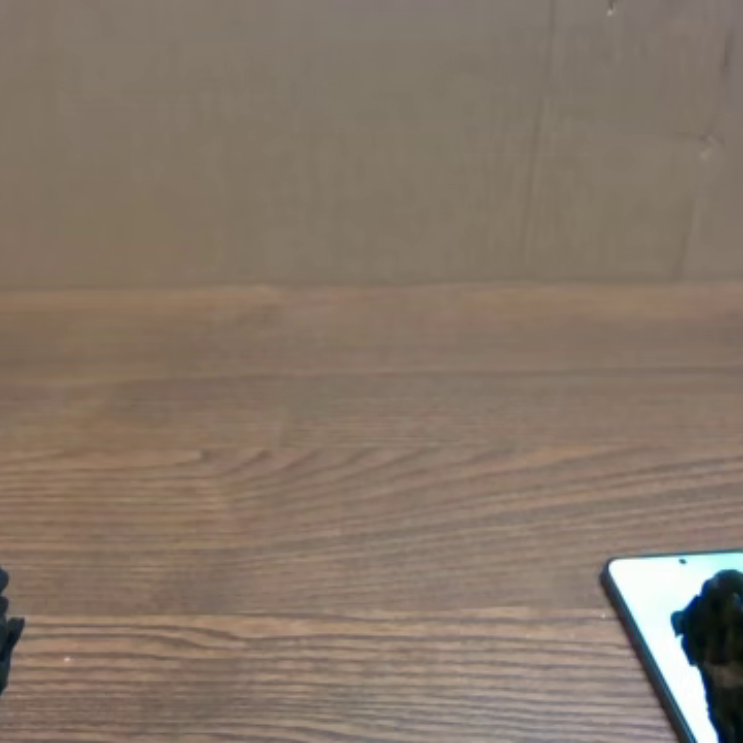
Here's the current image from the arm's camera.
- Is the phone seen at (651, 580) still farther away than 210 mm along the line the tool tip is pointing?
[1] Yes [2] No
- [2]
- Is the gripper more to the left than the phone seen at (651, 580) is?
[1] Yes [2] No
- [1]
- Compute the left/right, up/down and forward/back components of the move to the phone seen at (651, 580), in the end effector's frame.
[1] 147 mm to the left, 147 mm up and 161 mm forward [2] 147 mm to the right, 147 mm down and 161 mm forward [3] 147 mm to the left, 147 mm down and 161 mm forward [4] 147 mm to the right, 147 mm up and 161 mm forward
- [2]
